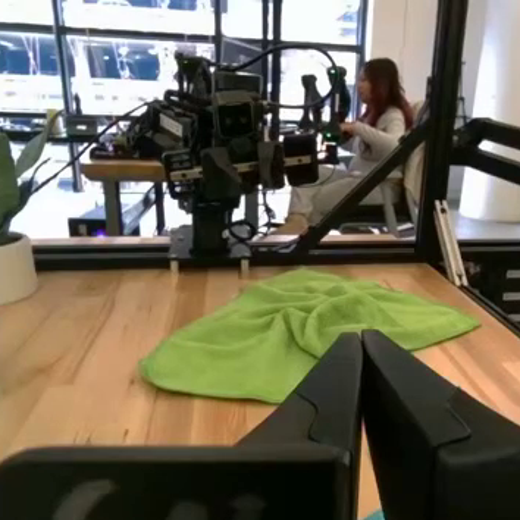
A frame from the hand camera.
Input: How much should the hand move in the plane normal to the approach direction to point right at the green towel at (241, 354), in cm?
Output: left by 8.4 cm, down by 19.3 cm
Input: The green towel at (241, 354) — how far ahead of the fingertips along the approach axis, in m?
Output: about 0.330 m
